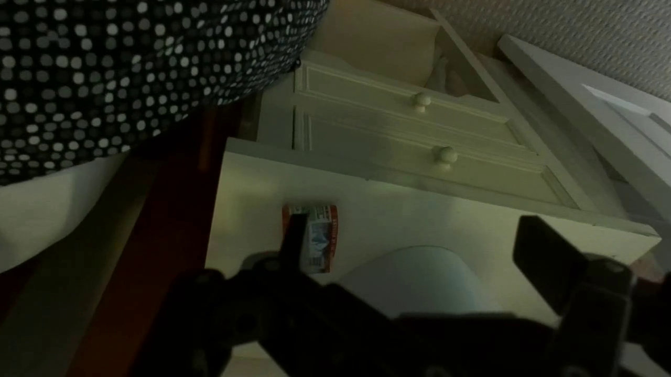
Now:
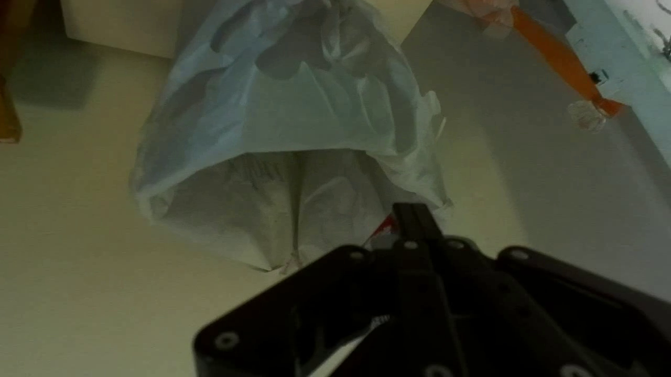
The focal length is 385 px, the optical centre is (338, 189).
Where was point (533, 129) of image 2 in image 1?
out of view
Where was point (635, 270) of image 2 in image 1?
out of view
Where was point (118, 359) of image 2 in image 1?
out of view
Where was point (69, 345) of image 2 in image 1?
out of view
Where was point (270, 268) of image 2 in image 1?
out of view
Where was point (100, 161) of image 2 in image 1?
out of view
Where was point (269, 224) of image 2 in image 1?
out of view
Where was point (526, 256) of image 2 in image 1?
on the gripper
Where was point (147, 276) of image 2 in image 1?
out of view
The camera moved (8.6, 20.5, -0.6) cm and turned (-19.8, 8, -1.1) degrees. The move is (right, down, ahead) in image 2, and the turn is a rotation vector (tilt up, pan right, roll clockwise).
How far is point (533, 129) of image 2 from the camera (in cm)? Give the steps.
Same point in image 1: out of view, so can't triangulate
Depth by eye ≈ 69.7 cm
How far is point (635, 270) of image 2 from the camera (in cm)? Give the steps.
Same point in image 1: out of view, so can't triangulate
Depth by eye ≈ 68.3 cm
